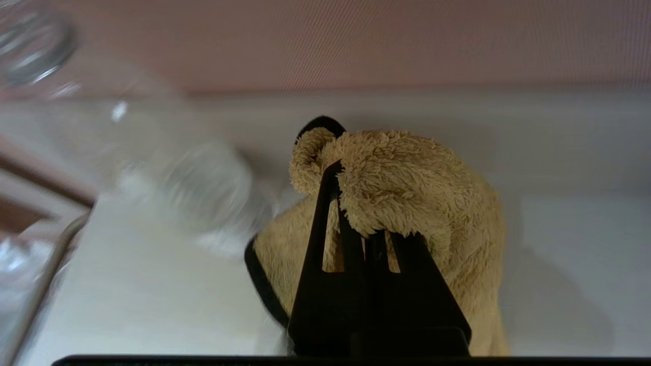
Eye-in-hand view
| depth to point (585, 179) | 26.2 cm |
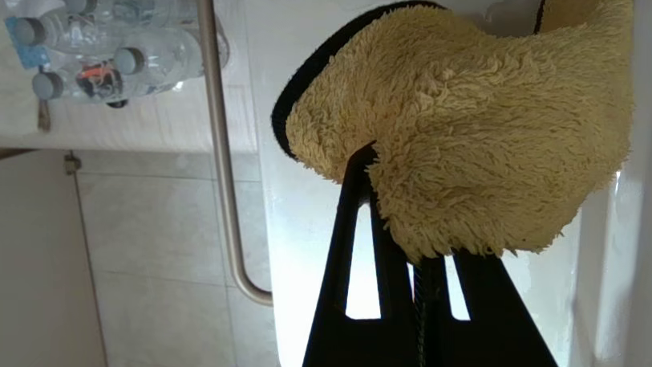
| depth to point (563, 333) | 33.5 cm |
